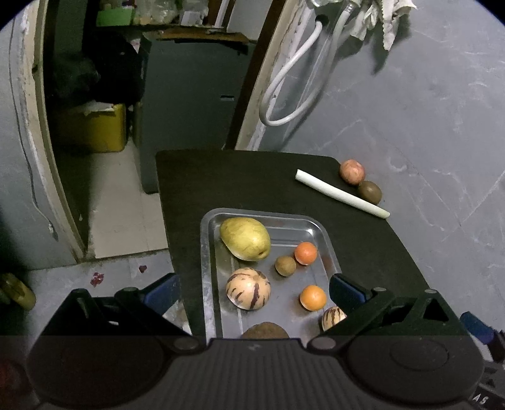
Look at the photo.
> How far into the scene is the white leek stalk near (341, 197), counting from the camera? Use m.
The camera is 0.48 m from the white leek stalk near (341, 197).
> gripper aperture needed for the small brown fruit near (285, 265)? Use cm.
It measures about 3 cm.
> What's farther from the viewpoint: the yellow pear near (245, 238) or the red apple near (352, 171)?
The red apple is farther.
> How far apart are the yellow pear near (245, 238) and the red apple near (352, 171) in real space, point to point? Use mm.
Close to 372 mm.
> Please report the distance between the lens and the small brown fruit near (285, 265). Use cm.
About 31 cm.
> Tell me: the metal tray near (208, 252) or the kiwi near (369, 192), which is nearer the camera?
I'd say the metal tray.
